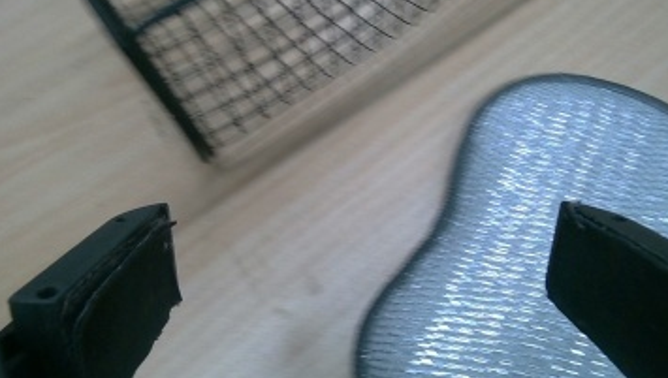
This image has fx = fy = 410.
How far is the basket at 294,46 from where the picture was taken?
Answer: 229 mm
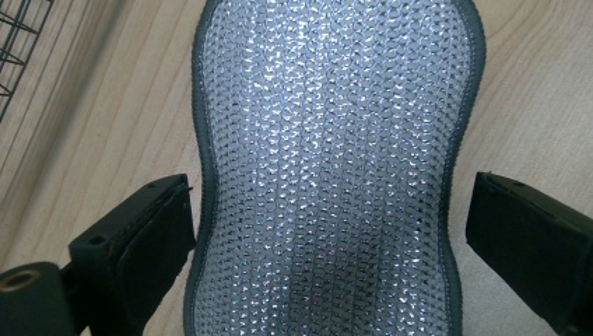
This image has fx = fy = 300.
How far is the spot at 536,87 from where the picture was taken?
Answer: 110 mm
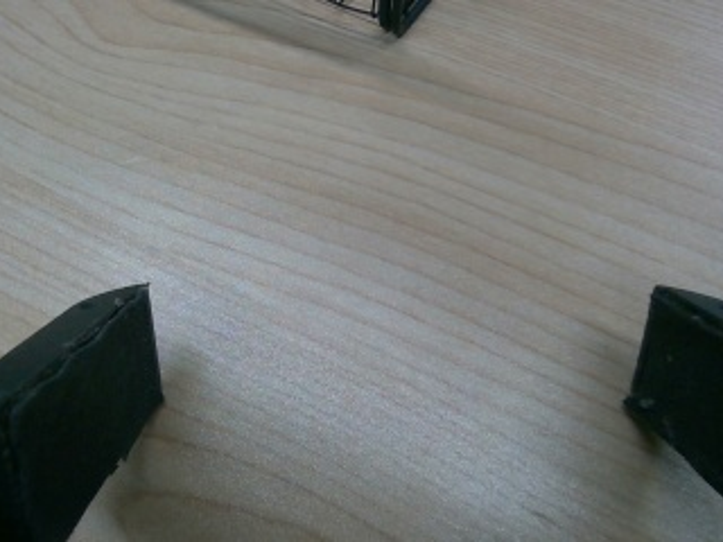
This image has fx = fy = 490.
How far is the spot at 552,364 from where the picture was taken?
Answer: 102 mm
